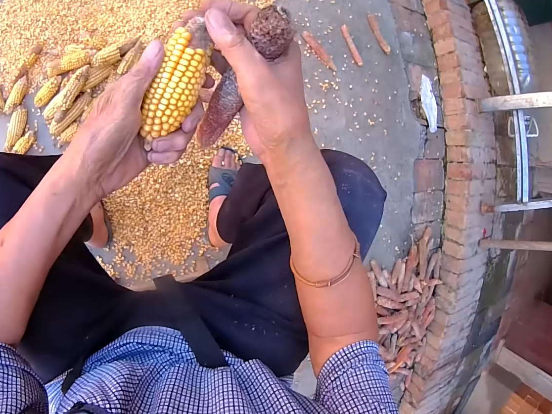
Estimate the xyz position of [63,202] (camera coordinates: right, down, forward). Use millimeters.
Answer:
(-166, -3, 198)

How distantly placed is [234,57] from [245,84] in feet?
0.068

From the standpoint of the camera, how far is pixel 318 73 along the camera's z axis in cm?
79.6

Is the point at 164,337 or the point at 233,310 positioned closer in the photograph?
the point at 164,337

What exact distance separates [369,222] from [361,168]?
6.1cm

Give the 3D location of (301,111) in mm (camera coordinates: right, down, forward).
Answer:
(20, -69, 216)

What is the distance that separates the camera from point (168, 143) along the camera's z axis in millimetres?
226

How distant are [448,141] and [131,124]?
1.089m

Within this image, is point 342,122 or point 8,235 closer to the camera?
point 8,235

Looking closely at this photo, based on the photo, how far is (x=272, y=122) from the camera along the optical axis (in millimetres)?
205

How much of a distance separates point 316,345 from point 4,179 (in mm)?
386

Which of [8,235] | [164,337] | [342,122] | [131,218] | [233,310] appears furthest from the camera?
[342,122]

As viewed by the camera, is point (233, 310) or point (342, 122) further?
point (342, 122)

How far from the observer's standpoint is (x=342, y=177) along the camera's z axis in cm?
32.4

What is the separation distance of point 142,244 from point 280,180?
57.5cm

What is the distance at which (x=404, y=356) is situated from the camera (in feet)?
3.442

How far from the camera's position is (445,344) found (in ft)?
3.433

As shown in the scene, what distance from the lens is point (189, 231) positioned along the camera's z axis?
0.744m

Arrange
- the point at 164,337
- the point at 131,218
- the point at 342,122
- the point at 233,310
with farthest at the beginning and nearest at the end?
the point at 342,122 → the point at 131,218 → the point at 233,310 → the point at 164,337

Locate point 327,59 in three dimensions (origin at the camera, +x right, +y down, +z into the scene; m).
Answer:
(0.164, -0.409, 0.783)

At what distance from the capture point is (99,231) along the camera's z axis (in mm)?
600

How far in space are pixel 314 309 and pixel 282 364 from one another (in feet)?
0.453

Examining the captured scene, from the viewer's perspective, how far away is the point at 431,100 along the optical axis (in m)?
0.947
